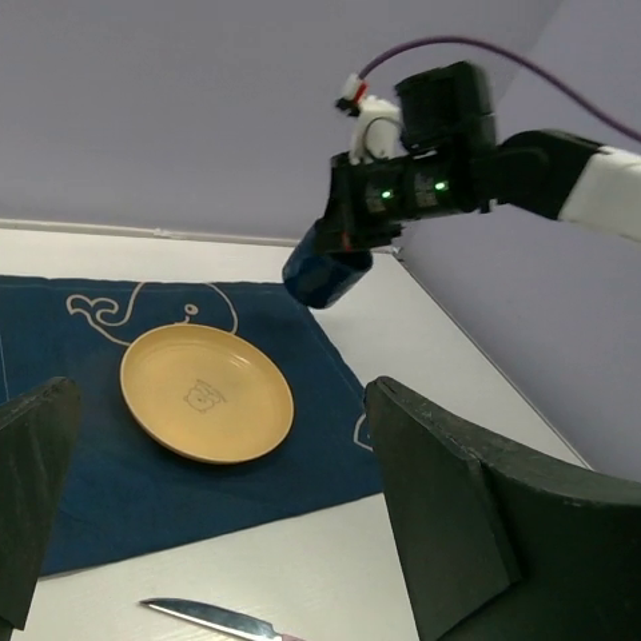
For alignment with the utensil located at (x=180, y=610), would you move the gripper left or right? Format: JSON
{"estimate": "left"}
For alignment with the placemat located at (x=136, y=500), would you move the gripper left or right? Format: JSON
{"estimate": "left"}
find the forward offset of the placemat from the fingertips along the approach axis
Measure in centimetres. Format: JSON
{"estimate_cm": 9.5}
